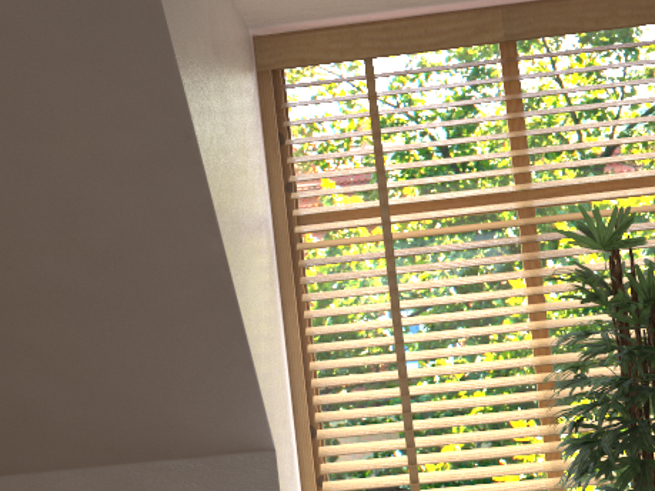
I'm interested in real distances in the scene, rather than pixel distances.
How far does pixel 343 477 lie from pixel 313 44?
4.09 ft

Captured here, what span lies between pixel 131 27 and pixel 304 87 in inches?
66.7

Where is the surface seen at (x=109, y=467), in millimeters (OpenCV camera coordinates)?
(-528, 537, 3033)

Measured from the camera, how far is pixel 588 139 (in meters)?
3.67

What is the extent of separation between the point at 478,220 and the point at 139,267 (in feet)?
4.74

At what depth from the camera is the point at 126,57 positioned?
6.84ft

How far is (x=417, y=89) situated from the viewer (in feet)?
11.8

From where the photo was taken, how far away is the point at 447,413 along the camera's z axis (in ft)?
12.0

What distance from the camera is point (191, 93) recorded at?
2.23 meters

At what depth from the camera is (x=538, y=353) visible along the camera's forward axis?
3.65m

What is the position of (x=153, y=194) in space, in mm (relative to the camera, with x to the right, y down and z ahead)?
(-323, -94, 2333)

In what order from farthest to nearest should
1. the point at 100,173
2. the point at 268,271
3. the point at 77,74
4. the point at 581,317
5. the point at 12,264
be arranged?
the point at 581,317 → the point at 268,271 → the point at 12,264 → the point at 100,173 → the point at 77,74

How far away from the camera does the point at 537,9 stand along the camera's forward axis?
353cm

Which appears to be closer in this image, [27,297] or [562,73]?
[27,297]

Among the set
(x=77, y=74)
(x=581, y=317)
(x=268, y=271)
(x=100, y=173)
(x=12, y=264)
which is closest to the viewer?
(x=77, y=74)

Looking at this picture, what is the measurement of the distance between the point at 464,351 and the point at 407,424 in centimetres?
26

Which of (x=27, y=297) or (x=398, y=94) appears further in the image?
(x=398, y=94)

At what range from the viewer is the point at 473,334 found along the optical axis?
3.54 metres

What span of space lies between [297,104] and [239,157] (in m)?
0.71

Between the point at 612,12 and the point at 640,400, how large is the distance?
1.08 m

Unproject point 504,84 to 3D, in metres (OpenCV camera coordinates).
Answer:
(0.51, -0.46, 3.67)

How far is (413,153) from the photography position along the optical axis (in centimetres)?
369

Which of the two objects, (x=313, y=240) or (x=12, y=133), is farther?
(x=313, y=240)
